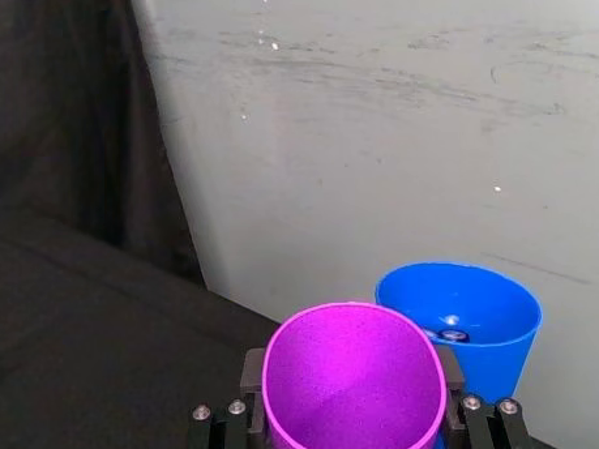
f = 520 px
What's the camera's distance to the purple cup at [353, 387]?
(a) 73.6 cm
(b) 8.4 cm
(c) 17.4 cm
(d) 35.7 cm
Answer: c
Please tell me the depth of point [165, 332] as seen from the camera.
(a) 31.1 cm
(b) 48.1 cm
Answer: b
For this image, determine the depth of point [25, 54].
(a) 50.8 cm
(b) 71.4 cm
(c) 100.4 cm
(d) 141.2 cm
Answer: b
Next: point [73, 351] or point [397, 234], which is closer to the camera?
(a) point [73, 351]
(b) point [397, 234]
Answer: a
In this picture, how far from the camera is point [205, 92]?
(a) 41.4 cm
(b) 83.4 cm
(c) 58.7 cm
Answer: b
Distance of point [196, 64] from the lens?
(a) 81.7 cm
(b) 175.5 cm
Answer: a
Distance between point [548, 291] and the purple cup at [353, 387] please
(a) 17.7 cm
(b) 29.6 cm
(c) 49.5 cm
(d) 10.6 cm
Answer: c
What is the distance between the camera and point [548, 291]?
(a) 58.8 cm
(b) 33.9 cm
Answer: a
